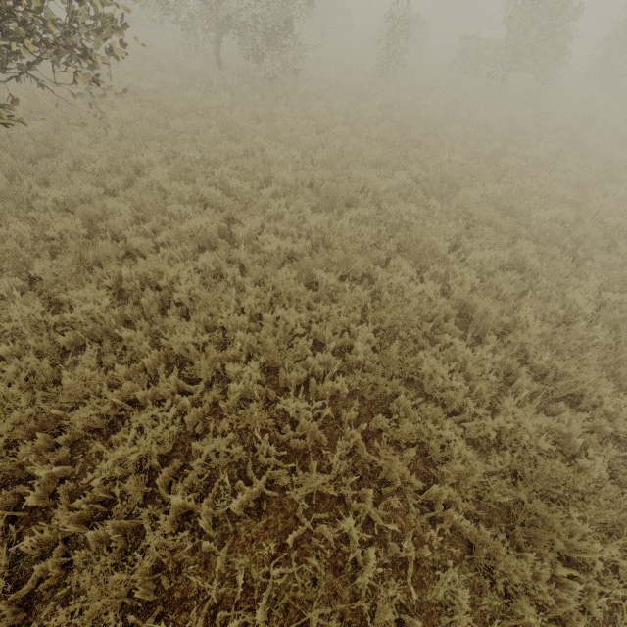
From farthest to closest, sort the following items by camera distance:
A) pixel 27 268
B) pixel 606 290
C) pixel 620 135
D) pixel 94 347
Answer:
1. pixel 620 135
2. pixel 606 290
3. pixel 27 268
4. pixel 94 347

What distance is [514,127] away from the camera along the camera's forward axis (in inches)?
510

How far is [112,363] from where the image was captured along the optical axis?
4.46 metres

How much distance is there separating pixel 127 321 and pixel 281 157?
19.5ft

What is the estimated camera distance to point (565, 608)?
2.80m

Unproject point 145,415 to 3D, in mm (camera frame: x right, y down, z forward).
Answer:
(-1879, 1145, 3506)

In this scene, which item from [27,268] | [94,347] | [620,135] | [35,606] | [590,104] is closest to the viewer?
[35,606]

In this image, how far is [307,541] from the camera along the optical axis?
10.7ft

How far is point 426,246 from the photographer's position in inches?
256

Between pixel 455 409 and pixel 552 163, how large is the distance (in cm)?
973

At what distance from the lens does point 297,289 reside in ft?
17.1

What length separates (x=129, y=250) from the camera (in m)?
6.18

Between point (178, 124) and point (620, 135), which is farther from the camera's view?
point (620, 135)

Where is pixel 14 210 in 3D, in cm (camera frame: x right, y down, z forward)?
(-593, -205, 621)

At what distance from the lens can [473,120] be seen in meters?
12.3

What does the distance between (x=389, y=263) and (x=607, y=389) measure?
147 inches

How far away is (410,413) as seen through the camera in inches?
162

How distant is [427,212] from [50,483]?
8.13 m

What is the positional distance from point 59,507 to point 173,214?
529 cm

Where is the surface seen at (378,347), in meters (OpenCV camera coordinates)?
(1.03, 0.53, 4.94)

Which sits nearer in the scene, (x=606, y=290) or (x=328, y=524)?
(x=328, y=524)

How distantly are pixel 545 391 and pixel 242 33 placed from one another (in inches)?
669

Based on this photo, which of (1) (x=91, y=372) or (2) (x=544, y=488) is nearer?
(2) (x=544, y=488)
